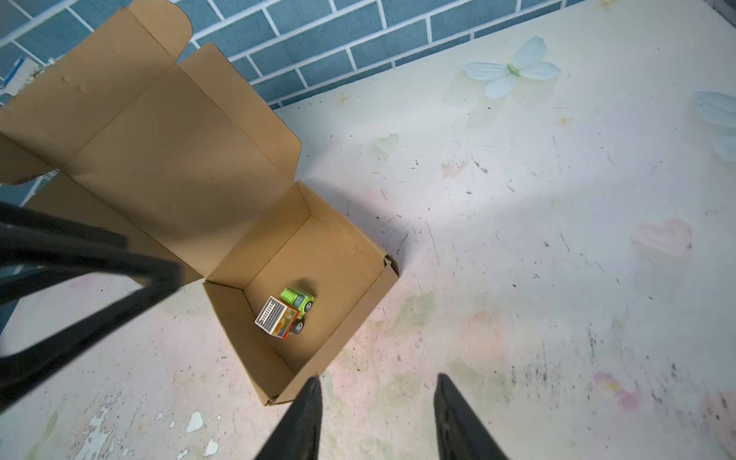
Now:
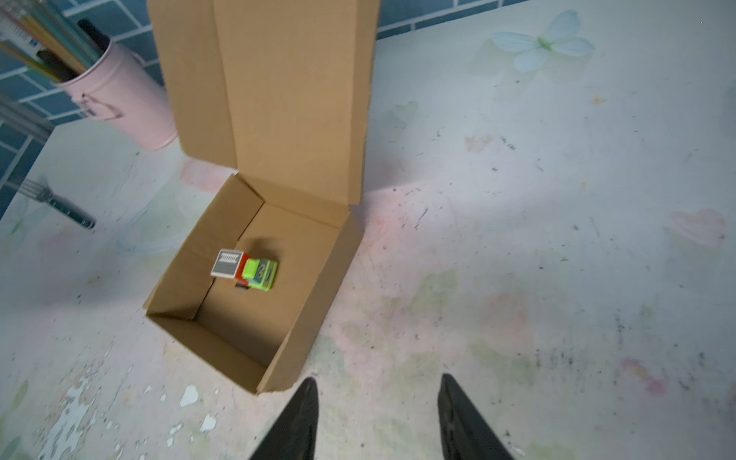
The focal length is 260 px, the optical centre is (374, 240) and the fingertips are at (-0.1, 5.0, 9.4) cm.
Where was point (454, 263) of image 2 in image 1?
[433, 285]
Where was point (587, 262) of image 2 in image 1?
[558, 278]
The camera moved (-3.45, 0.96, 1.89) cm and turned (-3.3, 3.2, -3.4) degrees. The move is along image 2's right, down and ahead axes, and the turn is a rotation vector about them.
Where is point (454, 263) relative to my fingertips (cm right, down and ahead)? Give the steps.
In image 1: (433, 285)
Lens distortion: small
Corrected for the turn = (433, 285) rotated by (3.3, -3.2, 3.4) degrees = (415, 272)
Shift in x = 415 - 454 = -39 px
Pixels from centre = 415 - 374 = 41 px
Depth = (focal length * move right - pixels from centre * move ahead) / shift = (260 * (-3.45) - 41 * 1.89) / (-39) = (-897 - 77.49) / (-39) = -974.49 / (-39) = 25.0 cm
Right of the camera = (x - centre x) * depth / focal length = (454 - 374) * 25.0 / 260 = 7.7 cm
Down from the camera = (y - centre y) * depth / focal length = (263 - 240) * 25.0 / 260 = 2.2 cm
Offset = (right, down, depth) - fingertips = (7.7, 2.2, 25.0) - (-0.1, 5.0, 9.4) = (7.8, -2.8, 15.6) cm
Between the fingers? no
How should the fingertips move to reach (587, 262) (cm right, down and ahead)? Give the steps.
In image 1: (558, 278)
Lens distortion: small
Corrected for the turn = (558, 278) rotated by (3.3, -3.2, 3.4) degrees = (534, 272)
Shift in x = 534 - 587 = -53 px
Pixels from centre = 534 - 374 = 160 px
Depth = (focal length * move right - pixels from centre * move ahead) / shift = (260 * (-3.45) - 160 * 1.89) / (-53) = (-897 - 302.4) / (-53) = -1199.4 / (-53) = 22.6 cm
Right of the camera: about 18.5 cm
Down from the camera: about 1.7 cm
Offset = (right, down, depth) - fingertips = (18.5, 1.7, 22.6) - (-0.1, 5.0, 9.4) = (18.6, -3.3, 13.2) cm
Between the fingers? no
